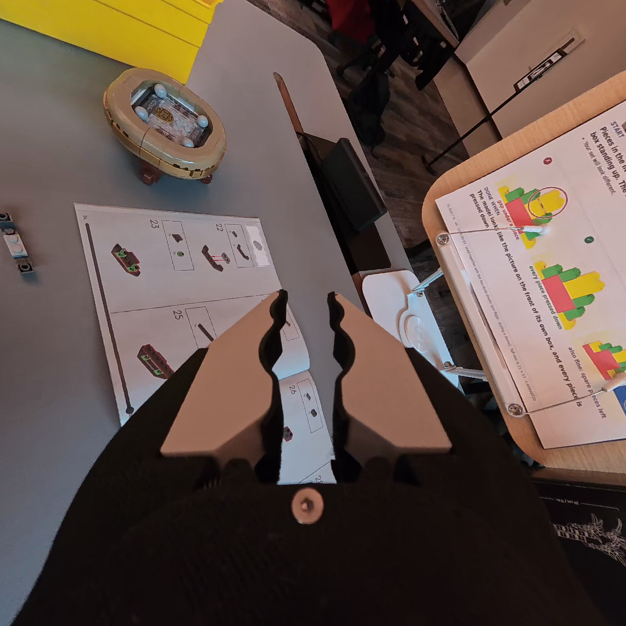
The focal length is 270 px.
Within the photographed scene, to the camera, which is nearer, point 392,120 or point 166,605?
point 166,605

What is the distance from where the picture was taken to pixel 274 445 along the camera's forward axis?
25.7 centimetres

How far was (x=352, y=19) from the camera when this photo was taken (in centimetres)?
240.7

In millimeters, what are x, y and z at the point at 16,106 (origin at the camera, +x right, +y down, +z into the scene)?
(-246, -172, 230)

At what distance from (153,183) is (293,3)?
9.981 ft

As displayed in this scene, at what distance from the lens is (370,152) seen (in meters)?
2.17

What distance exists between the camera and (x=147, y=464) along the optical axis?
60 millimetres

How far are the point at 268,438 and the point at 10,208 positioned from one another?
27.5 centimetres

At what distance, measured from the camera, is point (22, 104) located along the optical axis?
0.23 meters

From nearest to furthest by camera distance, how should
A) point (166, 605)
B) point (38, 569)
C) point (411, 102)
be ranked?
point (166, 605)
point (38, 569)
point (411, 102)

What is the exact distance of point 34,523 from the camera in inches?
6.38

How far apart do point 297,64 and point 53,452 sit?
0.68 meters

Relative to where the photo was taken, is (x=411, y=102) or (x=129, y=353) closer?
(x=129, y=353)

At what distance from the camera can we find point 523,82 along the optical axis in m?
2.22

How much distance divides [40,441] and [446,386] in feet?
0.79

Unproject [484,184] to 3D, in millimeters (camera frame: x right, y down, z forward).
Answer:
(184, -138, 296)

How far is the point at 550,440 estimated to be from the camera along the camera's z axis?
268 mm
